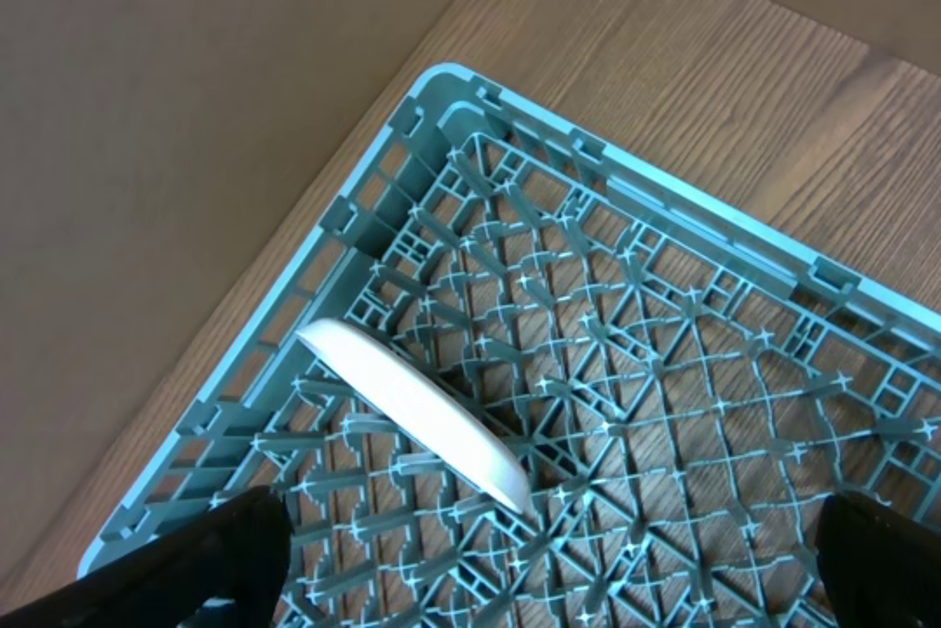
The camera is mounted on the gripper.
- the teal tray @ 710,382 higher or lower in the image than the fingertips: Higher.
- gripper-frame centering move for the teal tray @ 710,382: 119 mm to the right, then 159 mm down.
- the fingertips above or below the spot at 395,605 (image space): Above.
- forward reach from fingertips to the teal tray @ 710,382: 303 mm.
